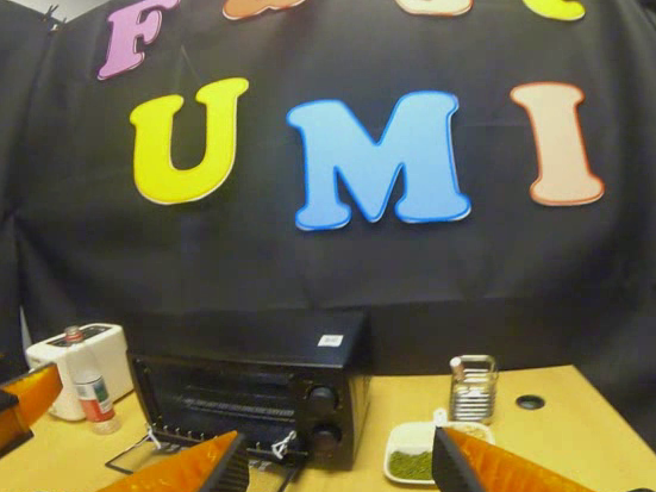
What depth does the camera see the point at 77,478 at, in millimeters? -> 373 millimeters
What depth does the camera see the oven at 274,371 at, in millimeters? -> 434 millimeters
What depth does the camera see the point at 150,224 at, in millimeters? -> 793 millimeters
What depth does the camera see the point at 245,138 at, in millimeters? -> 735 millimeters
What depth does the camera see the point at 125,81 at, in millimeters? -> 803 millimeters
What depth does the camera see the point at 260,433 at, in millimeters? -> 454 millimeters
